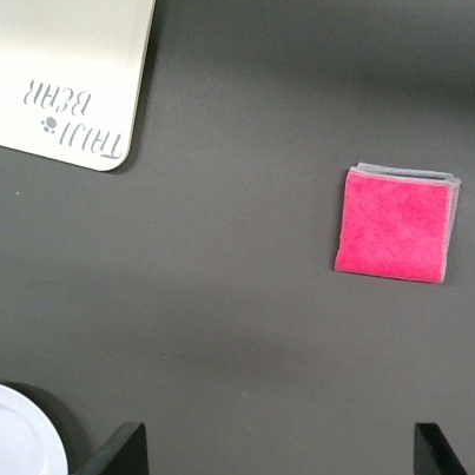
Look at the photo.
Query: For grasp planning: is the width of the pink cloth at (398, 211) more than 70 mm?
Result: Yes.
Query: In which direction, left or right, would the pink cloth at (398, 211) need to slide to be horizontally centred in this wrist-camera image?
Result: Left.
